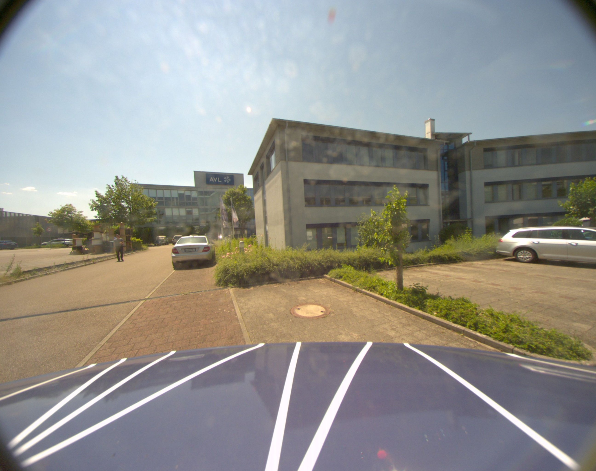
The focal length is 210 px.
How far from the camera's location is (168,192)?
41.1 metres

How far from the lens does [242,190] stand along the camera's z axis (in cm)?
3958

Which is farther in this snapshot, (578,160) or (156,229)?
(156,229)

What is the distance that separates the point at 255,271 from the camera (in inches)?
241

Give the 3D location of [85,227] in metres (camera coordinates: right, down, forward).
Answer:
(-35.44, -1.76, 34.70)

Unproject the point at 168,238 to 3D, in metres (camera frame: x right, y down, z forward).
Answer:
(-20.36, 0.14, 32.58)

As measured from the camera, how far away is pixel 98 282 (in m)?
7.82

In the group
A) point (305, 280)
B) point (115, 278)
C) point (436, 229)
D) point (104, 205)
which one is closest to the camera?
point (305, 280)

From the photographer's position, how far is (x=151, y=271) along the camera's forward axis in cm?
981

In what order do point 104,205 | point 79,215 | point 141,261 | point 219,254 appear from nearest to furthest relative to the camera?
point 219,254 → point 141,261 → point 104,205 → point 79,215

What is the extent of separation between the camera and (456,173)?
68.0 ft

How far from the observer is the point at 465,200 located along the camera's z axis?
20.2 m

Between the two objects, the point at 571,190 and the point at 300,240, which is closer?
the point at 571,190

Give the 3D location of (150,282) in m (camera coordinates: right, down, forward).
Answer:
(-5.28, 1.58, 7.45)

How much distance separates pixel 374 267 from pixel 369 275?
529 millimetres

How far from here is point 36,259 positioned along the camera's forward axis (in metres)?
16.3

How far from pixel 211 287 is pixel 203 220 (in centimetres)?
4391

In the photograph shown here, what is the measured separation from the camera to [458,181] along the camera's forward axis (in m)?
20.7

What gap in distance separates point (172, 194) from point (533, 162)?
171 feet

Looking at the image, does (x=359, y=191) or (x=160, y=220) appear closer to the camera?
(x=359, y=191)

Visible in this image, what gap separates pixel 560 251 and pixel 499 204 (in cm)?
1562

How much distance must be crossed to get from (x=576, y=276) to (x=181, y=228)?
1761 inches

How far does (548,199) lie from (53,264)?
128 ft
